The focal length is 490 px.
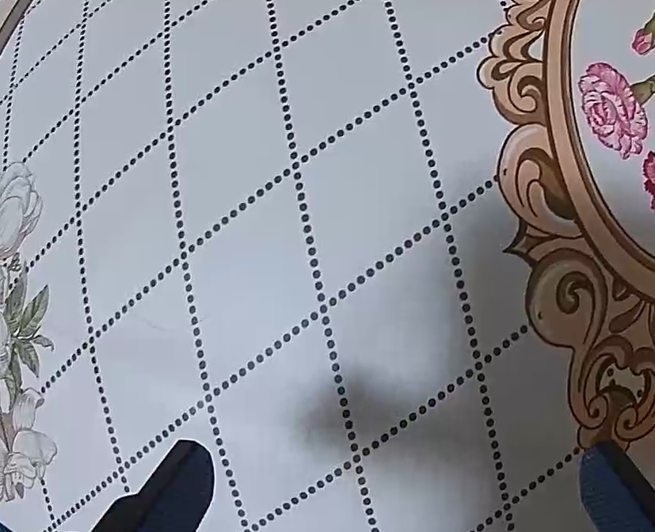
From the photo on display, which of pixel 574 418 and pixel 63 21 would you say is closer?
pixel 574 418

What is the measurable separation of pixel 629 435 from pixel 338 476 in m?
0.14

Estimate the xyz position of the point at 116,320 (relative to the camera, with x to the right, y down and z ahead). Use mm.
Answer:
(-108, 25, 229)

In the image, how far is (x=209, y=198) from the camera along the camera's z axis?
0.23 metres

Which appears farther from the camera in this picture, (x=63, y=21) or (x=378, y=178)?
(x=63, y=21)

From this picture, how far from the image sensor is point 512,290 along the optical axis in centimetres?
20.5

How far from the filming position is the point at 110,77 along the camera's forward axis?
0.25 m

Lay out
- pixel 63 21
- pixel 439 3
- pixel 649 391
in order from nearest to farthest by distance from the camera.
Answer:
pixel 649 391
pixel 439 3
pixel 63 21

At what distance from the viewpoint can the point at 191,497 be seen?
0.336 feet

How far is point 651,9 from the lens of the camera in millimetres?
210

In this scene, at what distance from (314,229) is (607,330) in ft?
0.47

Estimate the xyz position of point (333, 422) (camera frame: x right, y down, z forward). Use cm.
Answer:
(0.2, 6.9, 20.8)

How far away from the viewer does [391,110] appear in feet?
0.73

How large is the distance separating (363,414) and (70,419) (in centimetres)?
15.8

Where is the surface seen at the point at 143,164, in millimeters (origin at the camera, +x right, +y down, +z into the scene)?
(-97, -54, 238)

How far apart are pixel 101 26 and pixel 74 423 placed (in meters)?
0.23

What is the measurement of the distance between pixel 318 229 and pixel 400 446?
10.4cm

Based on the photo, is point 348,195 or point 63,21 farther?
point 63,21

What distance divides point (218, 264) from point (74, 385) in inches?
4.12

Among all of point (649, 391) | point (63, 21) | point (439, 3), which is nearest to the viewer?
point (649, 391)

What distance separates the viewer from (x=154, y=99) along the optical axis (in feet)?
0.79

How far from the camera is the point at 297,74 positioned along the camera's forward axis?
23.2cm

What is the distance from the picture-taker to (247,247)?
22.4 cm
